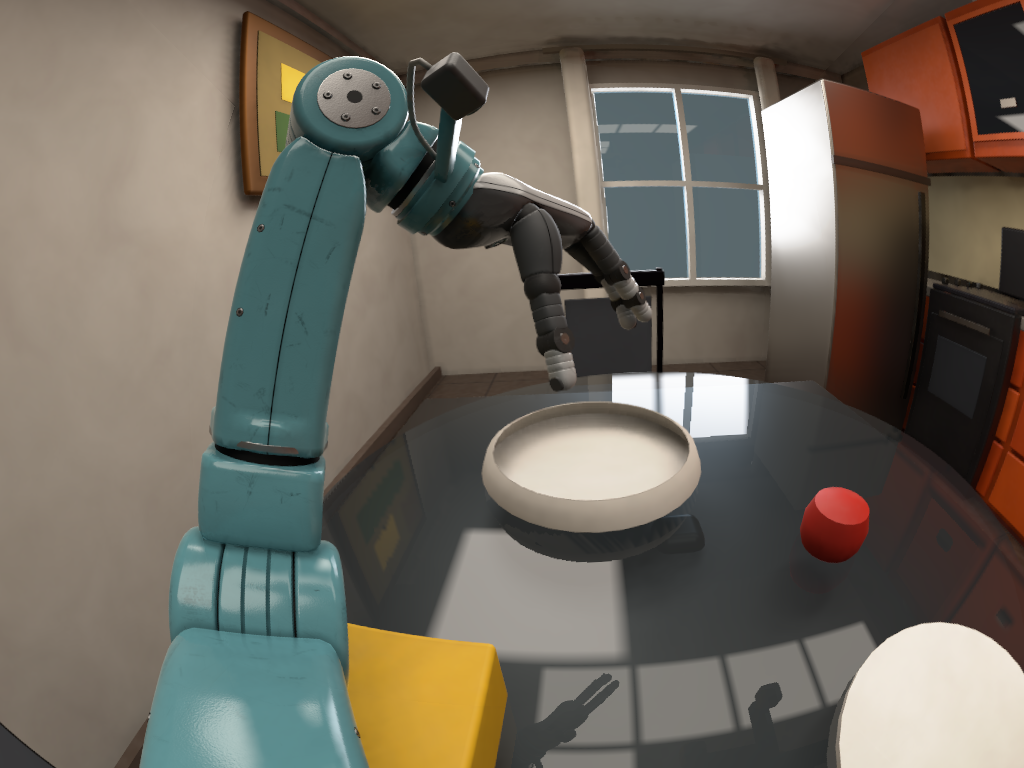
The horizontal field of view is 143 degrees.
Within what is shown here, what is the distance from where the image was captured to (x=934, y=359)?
4.215 ft

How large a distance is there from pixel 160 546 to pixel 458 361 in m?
2.747

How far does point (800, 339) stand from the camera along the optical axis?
180.1cm

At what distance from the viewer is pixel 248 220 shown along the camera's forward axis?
1.354 m

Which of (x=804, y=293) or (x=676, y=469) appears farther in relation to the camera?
(x=804, y=293)

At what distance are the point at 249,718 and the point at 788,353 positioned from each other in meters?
2.504

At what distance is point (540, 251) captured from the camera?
0.231 metres

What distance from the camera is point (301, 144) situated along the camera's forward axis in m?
0.162

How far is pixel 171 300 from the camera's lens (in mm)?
1006

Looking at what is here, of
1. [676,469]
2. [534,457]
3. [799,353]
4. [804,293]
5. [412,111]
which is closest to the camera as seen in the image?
[412,111]

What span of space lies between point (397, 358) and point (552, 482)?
2453 millimetres

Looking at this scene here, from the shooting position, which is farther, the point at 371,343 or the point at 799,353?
the point at 371,343

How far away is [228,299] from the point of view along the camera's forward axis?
1282mm

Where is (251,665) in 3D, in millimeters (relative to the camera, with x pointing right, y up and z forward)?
(-90, -97, 98)

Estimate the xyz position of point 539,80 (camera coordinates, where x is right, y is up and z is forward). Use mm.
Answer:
(210, 2320, 2540)

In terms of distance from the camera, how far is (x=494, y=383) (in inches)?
126.11

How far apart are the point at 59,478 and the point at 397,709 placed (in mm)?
1150

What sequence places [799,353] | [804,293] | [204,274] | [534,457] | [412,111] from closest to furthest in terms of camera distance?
[412,111]
[534,457]
[204,274]
[804,293]
[799,353]

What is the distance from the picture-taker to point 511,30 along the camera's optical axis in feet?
6.780

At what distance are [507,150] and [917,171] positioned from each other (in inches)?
107.65

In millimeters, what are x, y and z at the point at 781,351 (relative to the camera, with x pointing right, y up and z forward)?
(1572, 190, 2036)

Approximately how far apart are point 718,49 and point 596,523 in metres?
3.463

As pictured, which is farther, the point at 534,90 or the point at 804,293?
the point at 534,90
